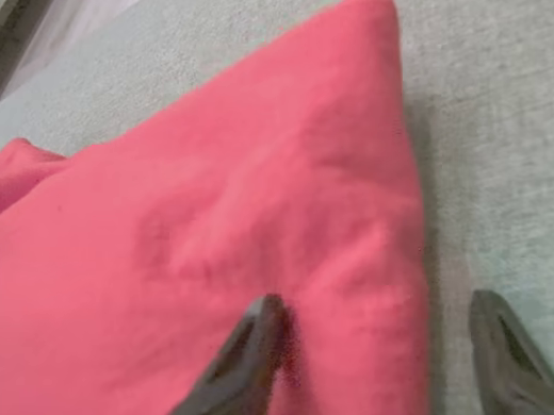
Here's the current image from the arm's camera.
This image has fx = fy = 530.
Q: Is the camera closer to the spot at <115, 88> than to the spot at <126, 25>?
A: Yes
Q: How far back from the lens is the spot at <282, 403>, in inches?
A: 3.7
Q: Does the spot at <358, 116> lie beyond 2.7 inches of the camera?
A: Yes
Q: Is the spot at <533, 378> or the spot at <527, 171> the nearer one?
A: spot at <533, 378>
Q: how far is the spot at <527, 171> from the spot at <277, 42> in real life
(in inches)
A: 2.4
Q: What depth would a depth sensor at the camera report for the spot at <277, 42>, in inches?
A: 4.9
